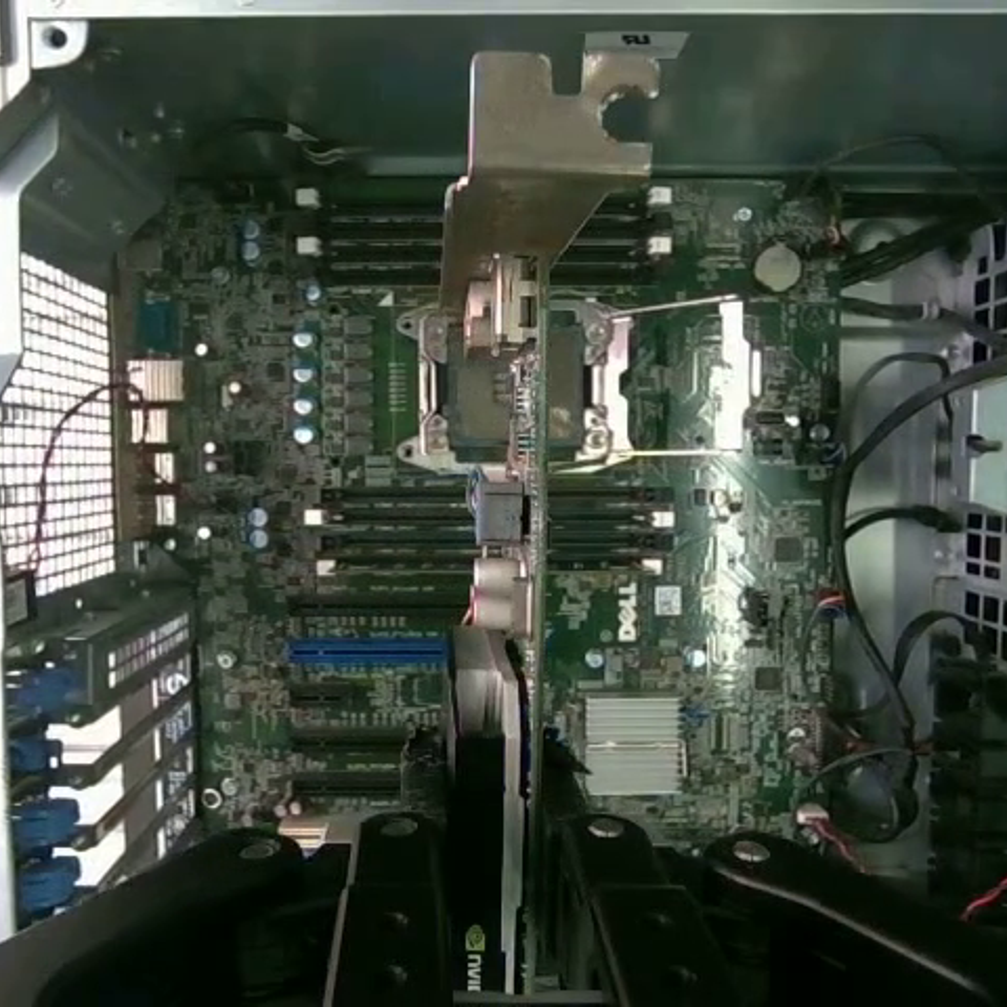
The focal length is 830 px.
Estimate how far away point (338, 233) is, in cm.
35.5
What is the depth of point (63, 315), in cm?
28.6
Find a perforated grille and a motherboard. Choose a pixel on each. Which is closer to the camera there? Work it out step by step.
Perforated grille: pixel (66, 334), depth ≈ 28.8 cm
Motherboard: pixel (332, 424), depth ≈ 36.3 cm
Depths: 28.8 < 36.3
Answer: perforated grille
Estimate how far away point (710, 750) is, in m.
0.37
